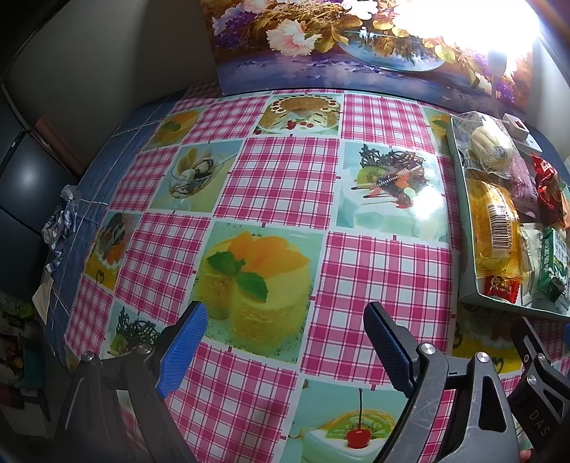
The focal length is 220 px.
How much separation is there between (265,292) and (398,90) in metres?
0.36

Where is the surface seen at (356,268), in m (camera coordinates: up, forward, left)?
(-0.020, 0.176, -0.061)

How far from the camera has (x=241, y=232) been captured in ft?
0.70

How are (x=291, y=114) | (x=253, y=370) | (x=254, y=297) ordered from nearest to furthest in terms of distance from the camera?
(x=253, y=370)
(x=254, y=297)
(x=291, y=114)

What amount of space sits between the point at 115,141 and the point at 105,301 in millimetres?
476

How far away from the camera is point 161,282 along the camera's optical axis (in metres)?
0.21

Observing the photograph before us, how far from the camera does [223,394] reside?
15.2 centimetres

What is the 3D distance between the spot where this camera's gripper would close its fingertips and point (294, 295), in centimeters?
4.8

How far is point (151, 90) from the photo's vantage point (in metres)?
0.45

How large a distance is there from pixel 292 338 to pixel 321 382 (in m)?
0.04

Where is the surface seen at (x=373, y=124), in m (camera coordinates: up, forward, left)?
(0.157, 0.239, -0.116)

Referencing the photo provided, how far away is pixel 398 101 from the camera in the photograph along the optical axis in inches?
10.00

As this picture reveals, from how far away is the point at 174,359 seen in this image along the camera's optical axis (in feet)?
0.23

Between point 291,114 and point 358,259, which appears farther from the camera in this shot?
point 291,114

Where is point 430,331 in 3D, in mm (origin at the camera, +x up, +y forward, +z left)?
(-72, 140, -121)

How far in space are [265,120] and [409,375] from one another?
0.32 metres

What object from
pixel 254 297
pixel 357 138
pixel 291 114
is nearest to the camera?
pixel 254 297

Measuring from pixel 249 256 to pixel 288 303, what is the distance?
0.06 m

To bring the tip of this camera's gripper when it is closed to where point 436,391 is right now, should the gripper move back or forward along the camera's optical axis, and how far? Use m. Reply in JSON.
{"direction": "back", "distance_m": 0.087}

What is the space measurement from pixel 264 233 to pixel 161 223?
14.0 centimetres

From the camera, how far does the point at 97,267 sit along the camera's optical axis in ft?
0.80

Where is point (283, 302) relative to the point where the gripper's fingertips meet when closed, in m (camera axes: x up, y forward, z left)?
(-0.013, 0.047, 0.001)

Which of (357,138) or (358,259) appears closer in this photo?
(358,259)

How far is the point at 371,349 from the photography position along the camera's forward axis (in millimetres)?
147

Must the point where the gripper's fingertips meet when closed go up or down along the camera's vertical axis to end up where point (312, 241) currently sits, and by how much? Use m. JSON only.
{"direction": "up", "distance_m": 0.038}

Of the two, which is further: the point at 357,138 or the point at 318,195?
the point at 357,138

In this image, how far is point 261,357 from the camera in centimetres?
16.2
